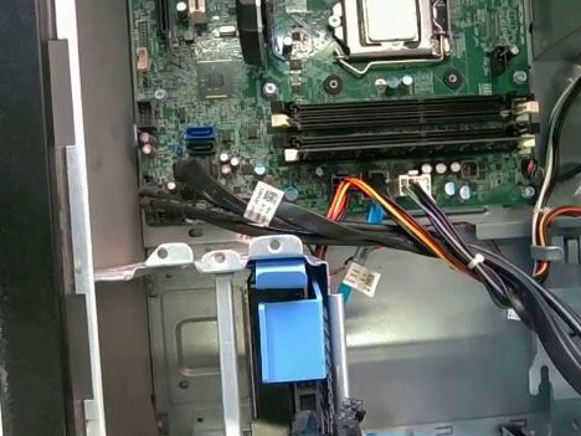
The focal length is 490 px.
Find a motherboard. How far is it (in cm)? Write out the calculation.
Location: (303, 63)
Edges: (135, 73), (528, 73)
Size in the image = 528 - 135 = 393 px
Actual size ~ 24.3 cm
Depth = focal length * actual size / size in the image = 490 * 24.3 / 393 = 30.3 cm
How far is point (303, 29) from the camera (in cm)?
30.1
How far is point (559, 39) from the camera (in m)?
0.291
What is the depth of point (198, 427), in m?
0.309
